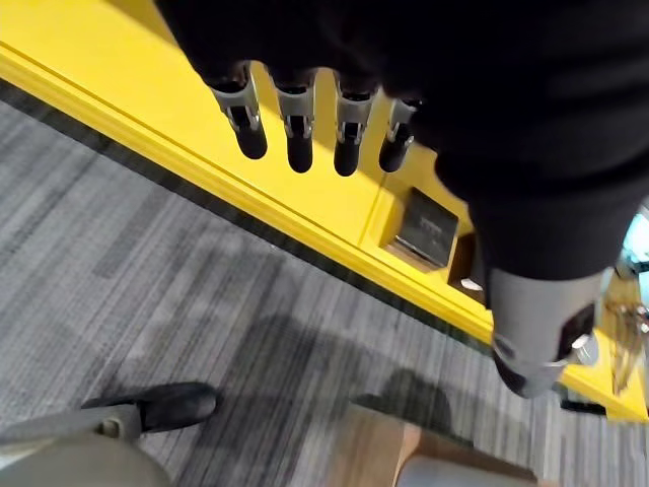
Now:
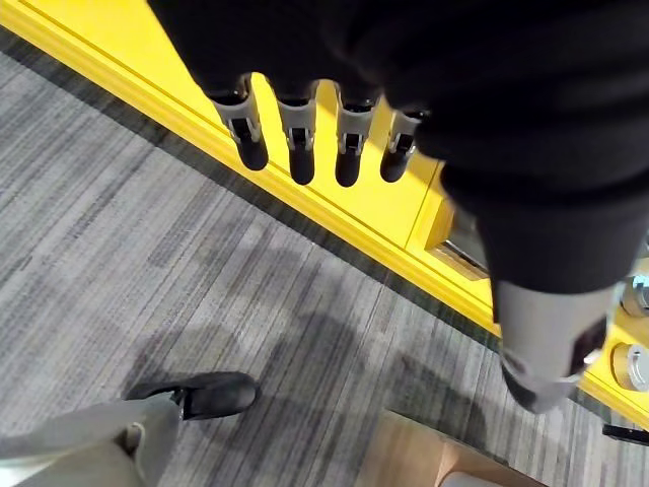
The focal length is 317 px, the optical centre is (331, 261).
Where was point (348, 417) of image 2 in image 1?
[314, 414]
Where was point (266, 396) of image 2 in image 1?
[228, 401]
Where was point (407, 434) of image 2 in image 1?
[370, 425]
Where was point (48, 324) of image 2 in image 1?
out of view
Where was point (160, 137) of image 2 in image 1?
[104, 144]
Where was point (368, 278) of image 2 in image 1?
[330, 277]
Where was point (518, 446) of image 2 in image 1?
[482, 427]
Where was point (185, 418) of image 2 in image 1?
[142, 430]
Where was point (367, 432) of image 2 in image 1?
[335, 428]
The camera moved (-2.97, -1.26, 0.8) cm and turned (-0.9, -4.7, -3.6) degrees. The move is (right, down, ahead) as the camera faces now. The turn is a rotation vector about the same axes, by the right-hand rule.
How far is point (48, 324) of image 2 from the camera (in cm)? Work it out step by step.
In image 1: out of view, so can't triangulate
Estimated depth ≈ 47.4 cm
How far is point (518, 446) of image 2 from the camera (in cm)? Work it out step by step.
In image 1: (482, 427)
Lens distortion: small
Without the rotation = (482, 427) rotated by (0.9, 4.7, 3.6) degrees = (503, 438)
Shift in x = 503 - 518 = -15 px
Pixels from centre = 503 - 331 = 172 px
Depth = (focal length × move right - pixels from centre × move ahead) / shift = (317 × (-2.97) - 172 × 0.8) / (-15) = (-941.49 - 137.6) / (-15) = -1079.09 / (-15) = 71.9 cm
